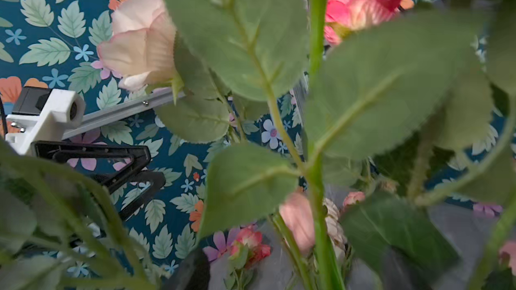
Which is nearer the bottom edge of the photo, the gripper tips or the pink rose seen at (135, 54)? The gripper tips
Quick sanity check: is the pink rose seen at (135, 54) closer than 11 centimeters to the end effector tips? No
